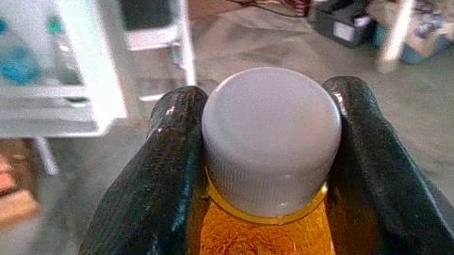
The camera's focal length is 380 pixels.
> Is it a mistake to think the white cap at pixel (269, 121) is larger in real life than the bottle at pixel (14, 60)?
Yes
> Would the white cap at pixel (269, 121) have to shift right in the image to move horizontally toward the bottle at pixel (14, 60)?
No
> Coming at the white cap at pixel (269, 121) from the same side as the bottle at pixel (14, 60): is that the right or left in the camera image?
Left
> Which one would leave more free room on a small plate if set down on it, the bottle at pixel (14, 60) or the white cap at pixel (269, 121)?
The white cap
